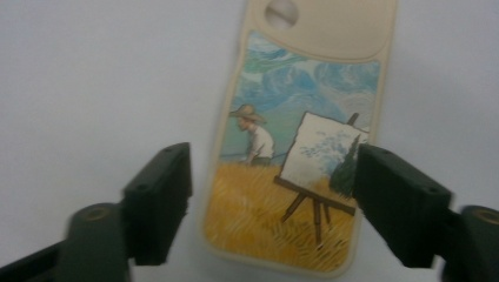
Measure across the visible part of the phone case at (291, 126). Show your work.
Real size ≈ 7.8 cm
Edge pixels: (222, 115), (372, 140)
Size in the image = sqrt((372 - 222)^2 + (140 - 115)^2) = 152 px
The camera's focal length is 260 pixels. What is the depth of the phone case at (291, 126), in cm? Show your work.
Depth = focal length * real size / size in the image = 260 * 7.8 / 152 = 13.3 cm
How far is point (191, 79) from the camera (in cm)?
14.8
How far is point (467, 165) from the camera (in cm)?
14.4
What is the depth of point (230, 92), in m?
0.133
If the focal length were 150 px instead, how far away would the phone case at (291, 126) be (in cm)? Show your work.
Depth = focal length * real size / size in the image = 150 * 7.8 / 152 = 7.7 cm
